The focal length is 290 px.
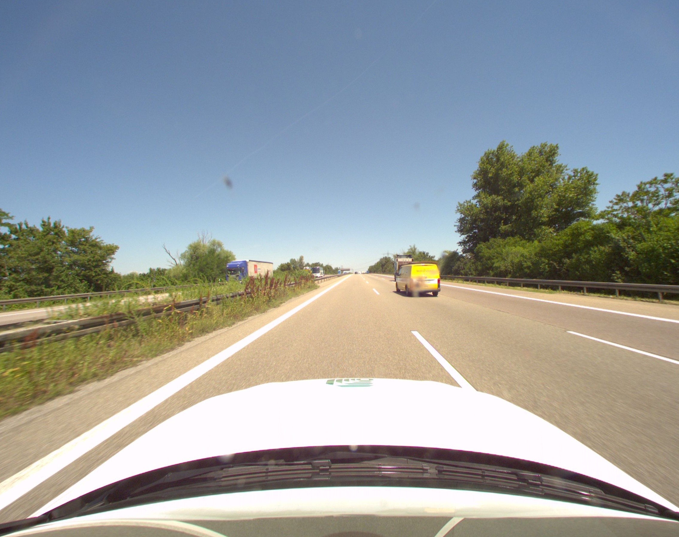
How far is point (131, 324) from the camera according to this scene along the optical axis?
21.5ft

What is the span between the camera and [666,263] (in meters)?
14.2

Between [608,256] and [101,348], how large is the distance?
23958 mm

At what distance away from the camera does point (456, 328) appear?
24.8 ft

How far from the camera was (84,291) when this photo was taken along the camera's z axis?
91.1 feet

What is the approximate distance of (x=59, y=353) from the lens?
451 centimetres

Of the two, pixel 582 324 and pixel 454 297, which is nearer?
pixel 582 324

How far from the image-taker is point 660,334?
6425mm

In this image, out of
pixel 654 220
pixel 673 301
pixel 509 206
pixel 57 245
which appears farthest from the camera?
pixel 509 206

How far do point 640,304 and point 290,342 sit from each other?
1477 cm

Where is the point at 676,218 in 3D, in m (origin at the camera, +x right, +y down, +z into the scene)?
(18.22, -2.65, 15.30)

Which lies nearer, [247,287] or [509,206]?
[247,287]

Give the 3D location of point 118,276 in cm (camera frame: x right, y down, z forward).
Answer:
(-2596, 87, 3491)

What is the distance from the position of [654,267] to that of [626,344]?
1362cm

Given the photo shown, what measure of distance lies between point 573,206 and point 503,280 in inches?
901

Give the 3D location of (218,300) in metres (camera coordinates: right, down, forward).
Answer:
(-4.34, 1.13, 10.63)

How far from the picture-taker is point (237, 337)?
271 inches

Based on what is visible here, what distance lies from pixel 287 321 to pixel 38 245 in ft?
94.9

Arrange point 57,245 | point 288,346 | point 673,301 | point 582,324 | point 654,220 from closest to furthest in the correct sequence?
point 288,346
point 582,324
point 673,301
point 654,220
point 57,245

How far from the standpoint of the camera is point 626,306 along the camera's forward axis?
11280 mm

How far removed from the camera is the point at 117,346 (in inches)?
211

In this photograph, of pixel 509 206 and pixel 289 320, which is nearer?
pixel 289 320

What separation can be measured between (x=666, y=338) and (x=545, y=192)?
120 ft
